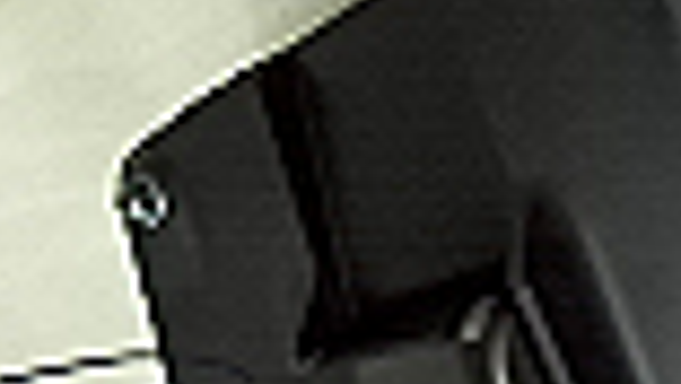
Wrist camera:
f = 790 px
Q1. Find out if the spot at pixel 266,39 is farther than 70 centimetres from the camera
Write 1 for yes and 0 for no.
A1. 1

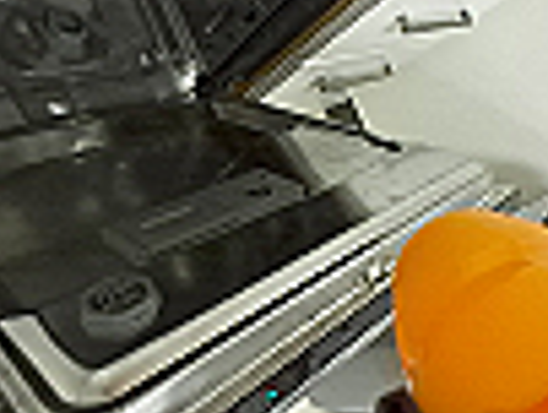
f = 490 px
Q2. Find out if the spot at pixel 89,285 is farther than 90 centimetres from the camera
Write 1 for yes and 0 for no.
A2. 0

